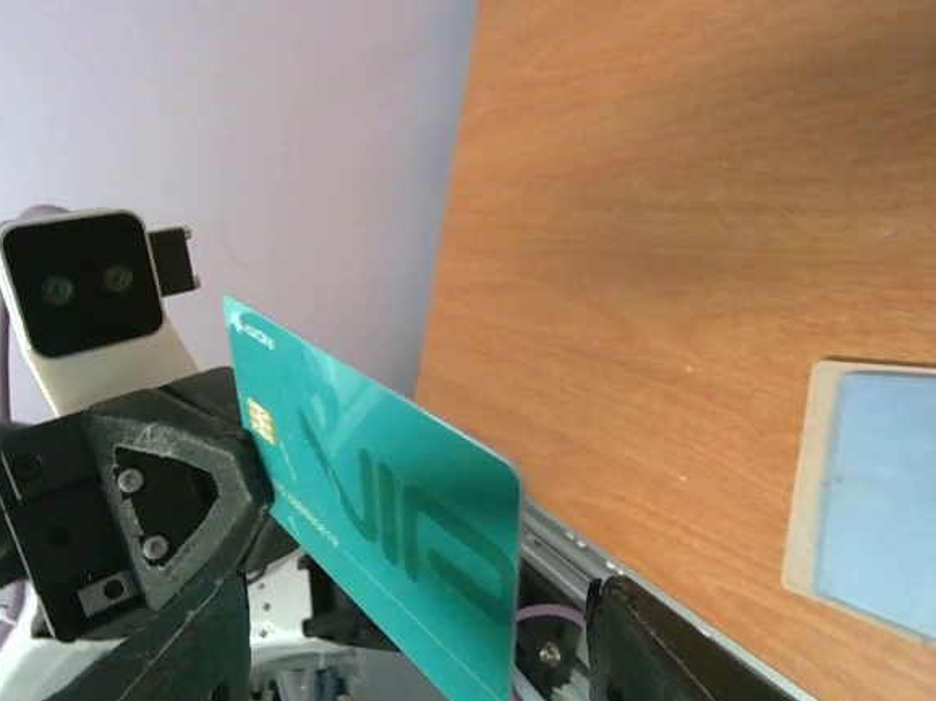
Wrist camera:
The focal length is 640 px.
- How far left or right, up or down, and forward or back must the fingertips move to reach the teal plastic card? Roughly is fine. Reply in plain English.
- Relative to the gripper's fingertips, the teal plastic card is positioned 0 cm left, 1 cm up and 1 cm forward.
